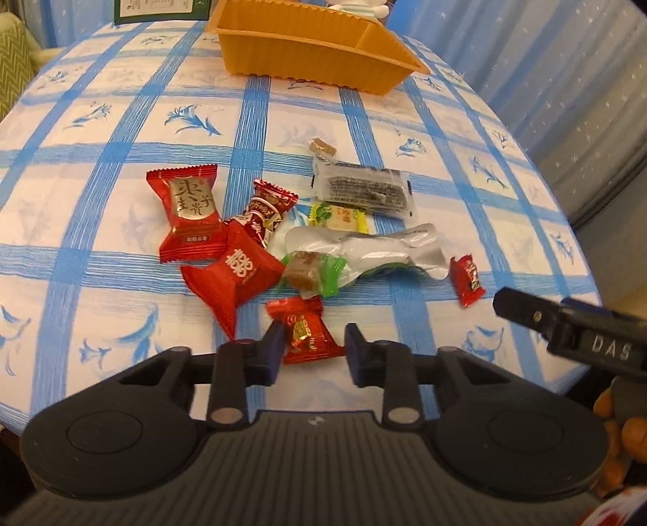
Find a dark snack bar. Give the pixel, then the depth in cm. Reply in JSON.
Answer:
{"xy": [364, 189], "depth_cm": 22.2}

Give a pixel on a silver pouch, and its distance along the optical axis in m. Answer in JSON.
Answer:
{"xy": [364, 254], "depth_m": 0.188}

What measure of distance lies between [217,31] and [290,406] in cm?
32.8

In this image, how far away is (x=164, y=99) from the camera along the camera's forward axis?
0.839 ft

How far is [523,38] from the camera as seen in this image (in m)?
0.521

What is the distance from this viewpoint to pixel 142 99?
24.9cm

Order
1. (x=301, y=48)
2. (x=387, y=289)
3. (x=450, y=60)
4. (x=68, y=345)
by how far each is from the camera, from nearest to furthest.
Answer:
(x=68, y=345)
(x=387, y=289)
(x=301, y=48)
(x=450, y=60)

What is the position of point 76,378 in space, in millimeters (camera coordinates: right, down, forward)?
(-136, 70, 121)

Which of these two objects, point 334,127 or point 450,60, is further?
point 450,60

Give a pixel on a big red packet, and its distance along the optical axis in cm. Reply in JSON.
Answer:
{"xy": [189, 210], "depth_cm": 16.3}

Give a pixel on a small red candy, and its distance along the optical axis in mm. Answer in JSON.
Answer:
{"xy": [307, 330], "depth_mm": 159}

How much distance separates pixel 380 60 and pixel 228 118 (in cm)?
18.8

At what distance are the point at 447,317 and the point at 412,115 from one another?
280 mm

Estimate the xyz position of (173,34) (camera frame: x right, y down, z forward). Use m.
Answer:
(-0.226, -0.353, 0.344)

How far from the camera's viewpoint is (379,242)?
0.644 ft

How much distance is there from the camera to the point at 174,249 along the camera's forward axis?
161mm

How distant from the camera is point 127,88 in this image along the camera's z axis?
253 mm

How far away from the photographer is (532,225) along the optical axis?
307mm

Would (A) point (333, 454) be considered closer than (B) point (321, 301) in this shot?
Yes

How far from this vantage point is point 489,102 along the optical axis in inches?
28.87

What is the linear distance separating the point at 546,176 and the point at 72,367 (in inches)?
56.28
